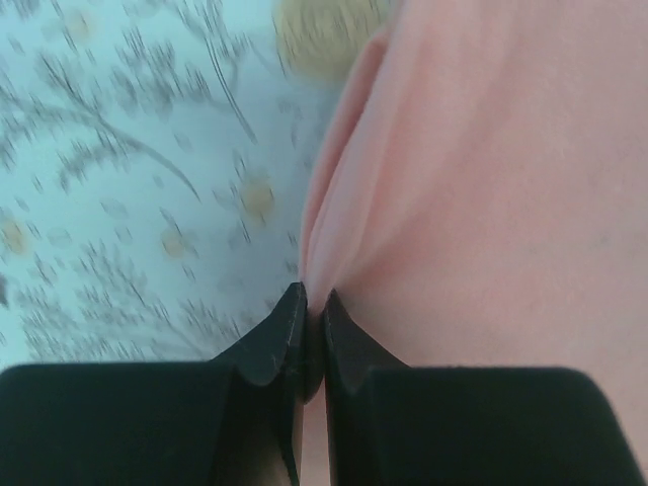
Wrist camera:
In camera coordinates, the spot at pixel (50, 262) has a depth of 0.176 m.
Seen from the camera, the spot at pixel (623, 256) lies at a depth of 0.140 m.
Looking through the camera, the spot at pixel (455, 251) is about 0.141 m away.
